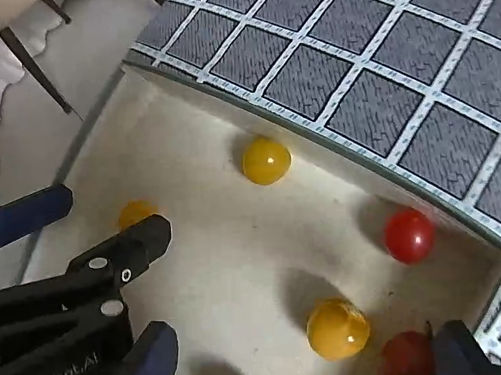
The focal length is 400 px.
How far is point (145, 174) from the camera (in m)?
0.206
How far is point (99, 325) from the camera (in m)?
0.098
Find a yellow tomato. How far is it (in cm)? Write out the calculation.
Location: (338, 329)
Opposite edges: (313, 310), (359, 351)
Span in pixels = √((359 − 313)² + (351 − 310)²) = 62 px
True span ≈ 2.4 cm
Depth = focal length × true span / span in pixels = 400 × 2.4 / 62 = 15.5 cm
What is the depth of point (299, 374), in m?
0.166
